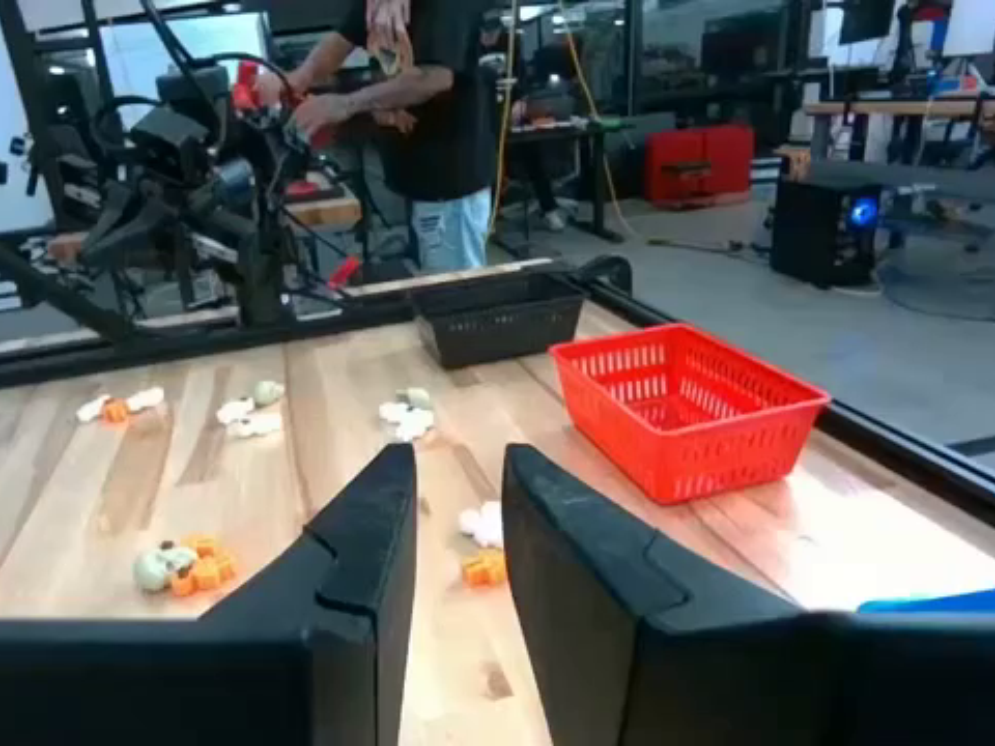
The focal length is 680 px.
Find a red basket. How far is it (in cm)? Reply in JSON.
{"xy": [699, 432], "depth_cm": 36.4}
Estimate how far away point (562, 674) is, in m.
0.08
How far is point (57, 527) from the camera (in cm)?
44.4
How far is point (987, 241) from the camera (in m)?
3.69
